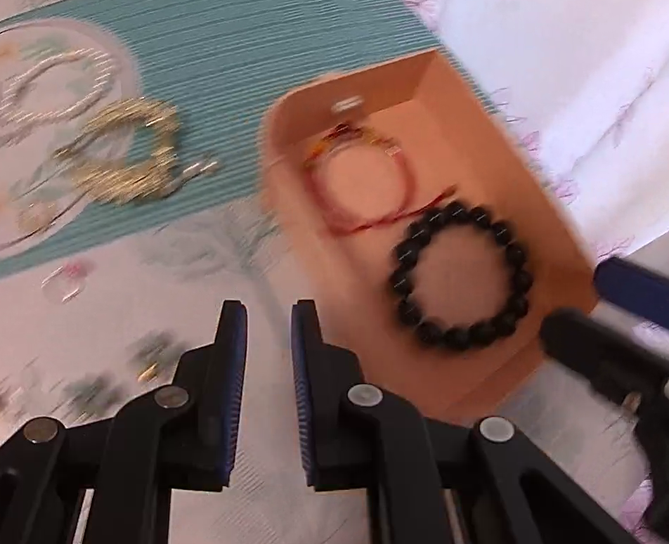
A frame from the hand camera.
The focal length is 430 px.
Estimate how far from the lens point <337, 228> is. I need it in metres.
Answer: Somewhere near 0.232 m.
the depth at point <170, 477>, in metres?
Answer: About 0.072 m.
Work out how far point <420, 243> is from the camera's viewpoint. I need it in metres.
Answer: Approximately 0.235 m.
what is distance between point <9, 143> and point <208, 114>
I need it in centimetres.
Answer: Straight line: 13.3 cm.
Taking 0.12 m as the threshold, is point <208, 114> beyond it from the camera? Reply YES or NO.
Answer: YES
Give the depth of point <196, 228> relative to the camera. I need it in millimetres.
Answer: It's 218 mm away.
